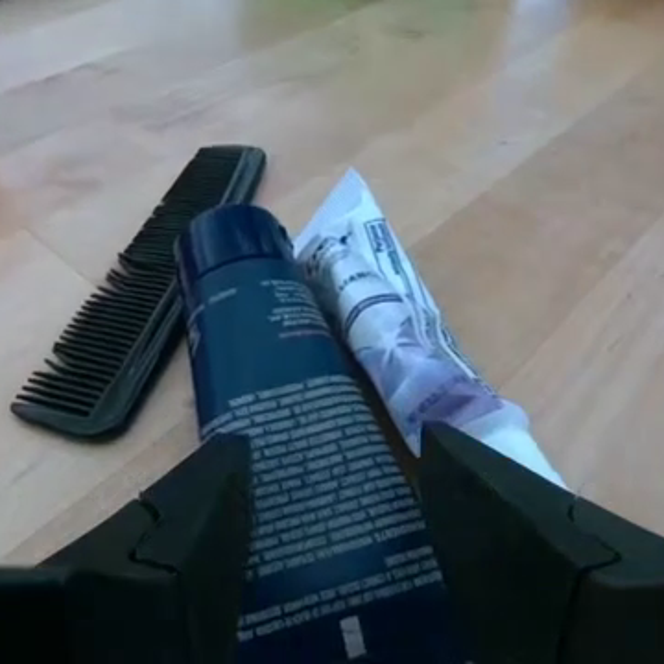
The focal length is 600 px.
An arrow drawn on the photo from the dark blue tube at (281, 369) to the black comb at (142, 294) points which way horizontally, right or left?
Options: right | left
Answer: left
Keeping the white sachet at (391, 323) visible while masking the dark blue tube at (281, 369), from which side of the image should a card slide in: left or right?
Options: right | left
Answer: left
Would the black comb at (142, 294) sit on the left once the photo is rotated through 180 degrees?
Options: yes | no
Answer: no
